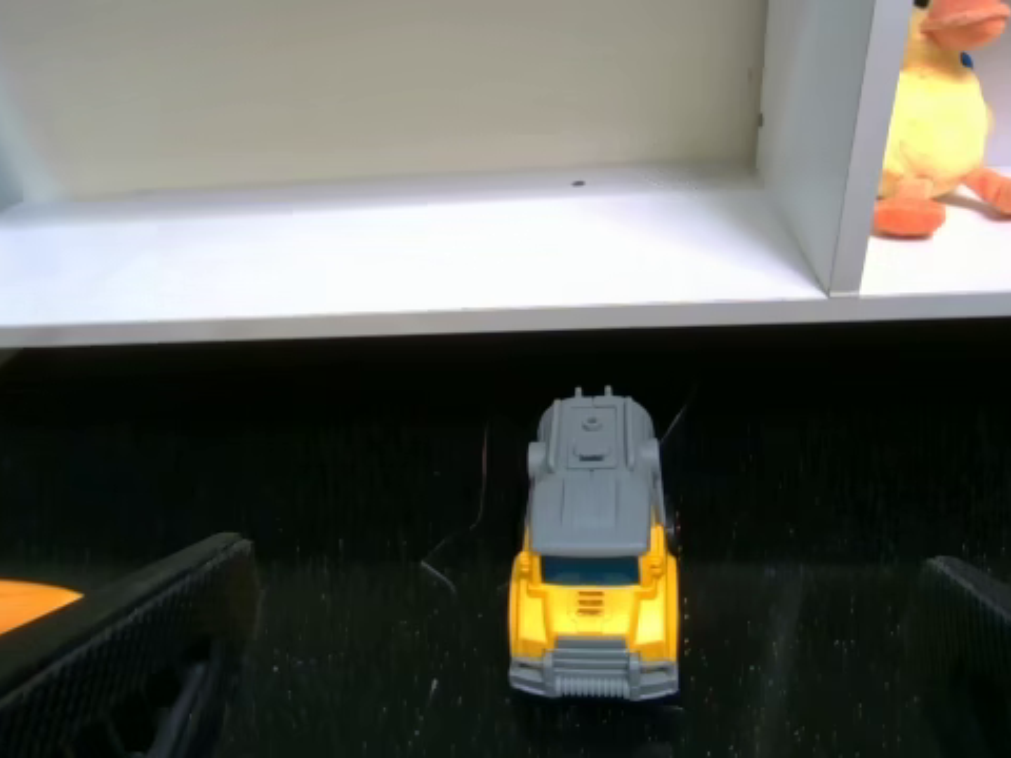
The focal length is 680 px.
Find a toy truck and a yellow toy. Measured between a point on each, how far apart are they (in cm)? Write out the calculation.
Toy truck: pixel (592, 611), depth ≈ 21.9 cm
Yellow toy: pixel (944, 116), depth ≈ 32.1 cm
Gap across the image ≈ 26.5 cm
Depth gap = 32.1 - 21.9 = 10.2 cm
Total distance = √(gap across the image² + depth gap²) = √(26.5² + 10.2²) = 28.4 cm
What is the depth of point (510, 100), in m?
0.441
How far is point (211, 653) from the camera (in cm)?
8.8
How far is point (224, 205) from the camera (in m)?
0.459
